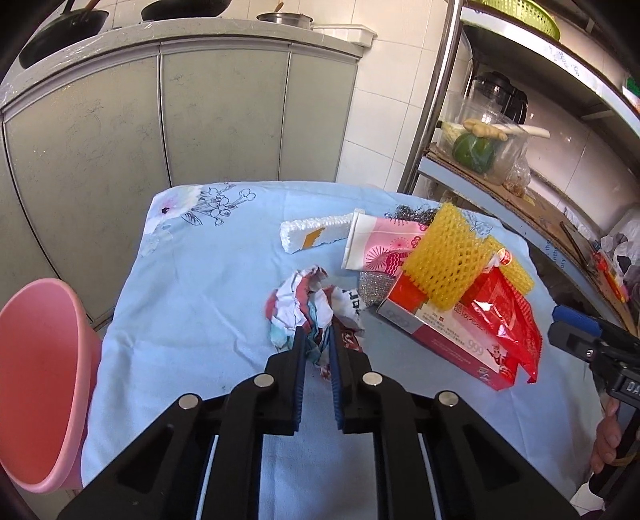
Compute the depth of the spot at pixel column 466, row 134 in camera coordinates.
39.7 centimeters

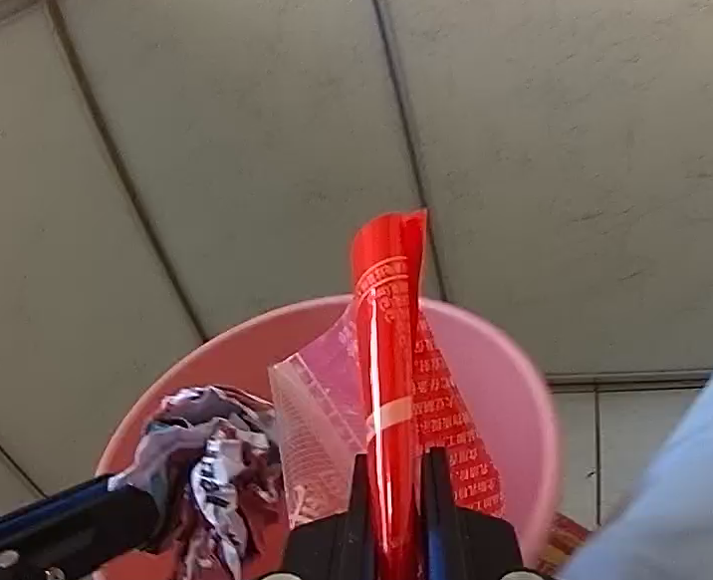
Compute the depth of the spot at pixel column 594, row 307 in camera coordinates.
72.1 centimeters

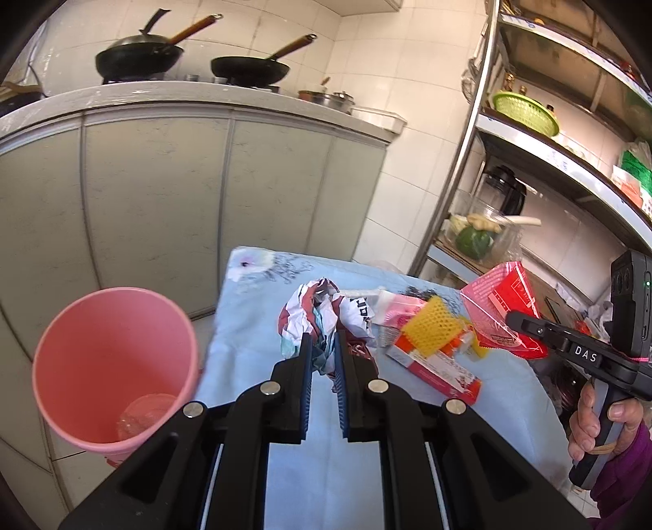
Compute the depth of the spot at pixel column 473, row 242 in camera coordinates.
57.8 centimeters

